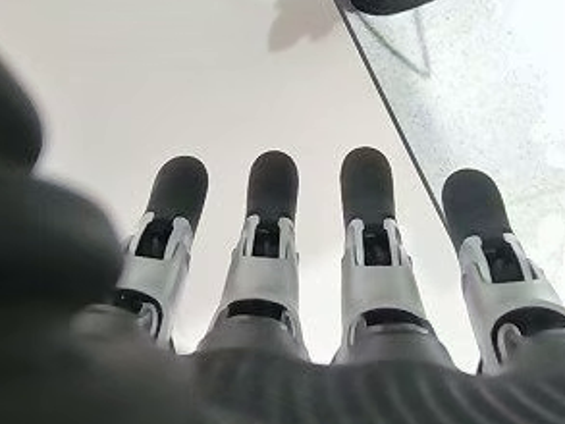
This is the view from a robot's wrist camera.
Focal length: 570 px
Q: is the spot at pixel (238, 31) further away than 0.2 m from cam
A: yes
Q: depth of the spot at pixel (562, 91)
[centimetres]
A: Looks like 51.0 cm.
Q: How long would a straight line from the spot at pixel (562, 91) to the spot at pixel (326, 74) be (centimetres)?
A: I'd say 24.0 cm.
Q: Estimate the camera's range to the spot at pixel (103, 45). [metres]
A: I'd say 0.224 m.
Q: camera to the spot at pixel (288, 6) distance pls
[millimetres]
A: Depth: 397 mm.
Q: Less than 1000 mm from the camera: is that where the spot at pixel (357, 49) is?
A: yes
